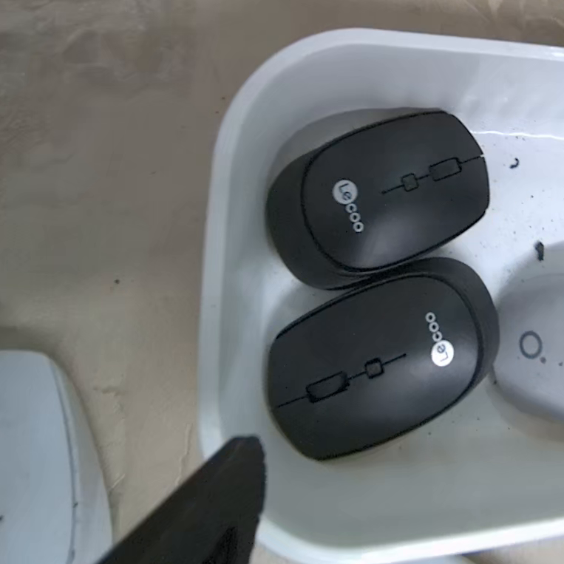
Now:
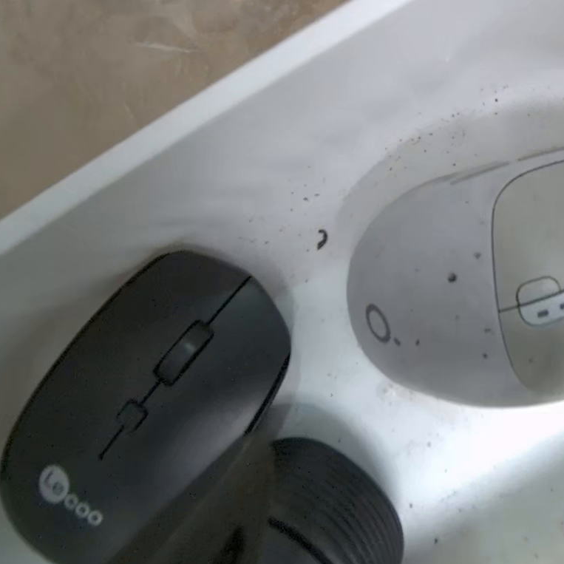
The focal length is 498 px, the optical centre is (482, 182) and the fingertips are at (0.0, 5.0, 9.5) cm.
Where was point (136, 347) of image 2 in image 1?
[420, 147]
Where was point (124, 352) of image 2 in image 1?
[412, 144]
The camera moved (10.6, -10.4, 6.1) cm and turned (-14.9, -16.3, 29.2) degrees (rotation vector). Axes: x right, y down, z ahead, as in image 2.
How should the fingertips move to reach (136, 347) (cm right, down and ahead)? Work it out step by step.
Match in image 1: (420, 147)
Lens distortion: small
With the camera's turn undone = (420, 147) rotated by (14.9, 16.3, -29.2) degrees = (514, 17)
Parallax in x = 514 - 136 = 378 px
Pixels from centre = 514 - 482 = 32 px
Depth = (focal length · move right - pixels from centre · move ahead) / parallax = (498 · 10.6 - 32 · 6.1) / 378 = (5278.8 - 195.2) / 378 = 5083.6 / 378 = 13.4 cm
Right of the camera ≈ -9.3 cm
Down from the camera ≈ 4.2 cm
From the fingertips = (right, down, depth) - fingertips = (-9.3, 4.2, 13.4) - (0.0, 5.0, 9.5) = (-9.3, -0.8, 3.9) cm
Would the fingertips close on that exact spot? no
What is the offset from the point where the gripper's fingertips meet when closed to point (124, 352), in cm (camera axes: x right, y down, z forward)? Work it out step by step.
Match in image 1: (412, 144)
Lens distortion: small
With the camera's turn undone = (412, 144) rotated by (14.9, 16.3, -29.2) degrees = (505, 19)
Parallax in x = 505 - 124 = 381 px
Pixels from centre = 505 - 482 = 23 px
Depth = (focal length · move right - pixels from centre · move ahead) / parallax = (498 · 10.6 - 23 · 6.1) / 381 = (5278.8 - 140.3) / 381 = 5138.5 / 381 = 13.5 cm
Right of the camera ≈ -9.7 cm
Down from the camera ≈ 4.3 cm
From the fingertips = (right, down, depth) - fingertips = (-9.7, 4.3, 13.5) - (0.0, 5.0, 9.5) = (-9.7, -0.7, 4.0) cm
Would the fingertips close on that exact spot? no
